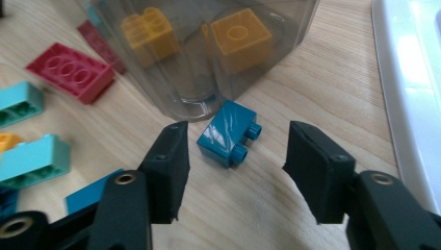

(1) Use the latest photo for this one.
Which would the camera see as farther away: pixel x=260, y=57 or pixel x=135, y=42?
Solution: Pixel x=260, y=57
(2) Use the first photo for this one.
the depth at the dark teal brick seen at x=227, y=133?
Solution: 11.9 cm
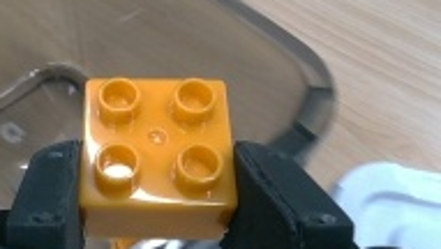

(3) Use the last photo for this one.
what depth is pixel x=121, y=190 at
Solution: 9.1 cm
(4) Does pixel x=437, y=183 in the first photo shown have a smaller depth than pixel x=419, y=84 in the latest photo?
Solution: Yes
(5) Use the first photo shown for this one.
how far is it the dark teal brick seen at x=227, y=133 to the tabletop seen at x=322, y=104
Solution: 6.4 cm
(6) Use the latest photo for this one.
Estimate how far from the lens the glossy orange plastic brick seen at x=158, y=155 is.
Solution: 10.0 cm
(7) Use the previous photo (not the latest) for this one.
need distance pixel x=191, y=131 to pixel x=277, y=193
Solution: 6.1 cm
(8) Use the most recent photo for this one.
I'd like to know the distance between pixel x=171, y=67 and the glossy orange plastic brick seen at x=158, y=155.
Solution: 19.9 cm
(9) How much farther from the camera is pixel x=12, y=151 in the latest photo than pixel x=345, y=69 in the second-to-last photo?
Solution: 17.3 cm
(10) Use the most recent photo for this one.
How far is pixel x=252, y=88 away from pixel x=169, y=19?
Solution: 6.2 cm
